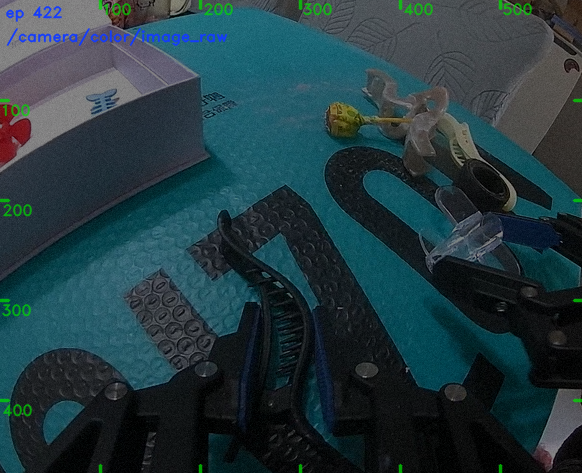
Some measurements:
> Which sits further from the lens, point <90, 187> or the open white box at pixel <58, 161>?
point <90, 187>
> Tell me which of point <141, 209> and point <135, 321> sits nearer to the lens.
point <135, 321>
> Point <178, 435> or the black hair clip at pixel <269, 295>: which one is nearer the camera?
point <178, 435>
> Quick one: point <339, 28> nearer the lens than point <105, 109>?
no
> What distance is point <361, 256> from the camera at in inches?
6.0 inches
